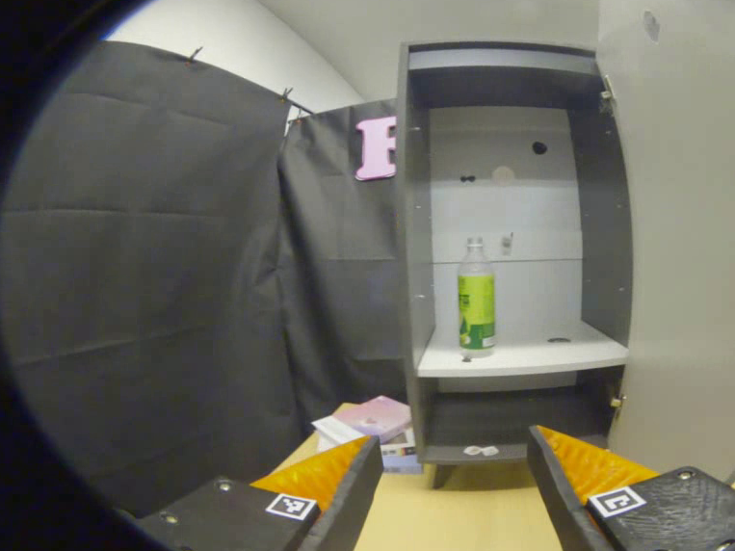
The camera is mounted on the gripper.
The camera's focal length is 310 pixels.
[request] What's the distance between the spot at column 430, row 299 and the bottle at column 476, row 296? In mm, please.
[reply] 168 mm
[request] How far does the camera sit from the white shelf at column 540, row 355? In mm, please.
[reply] 437 mm
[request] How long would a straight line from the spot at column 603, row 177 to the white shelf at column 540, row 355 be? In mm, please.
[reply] 421 mm
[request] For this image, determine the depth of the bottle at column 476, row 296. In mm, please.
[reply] 474 mm
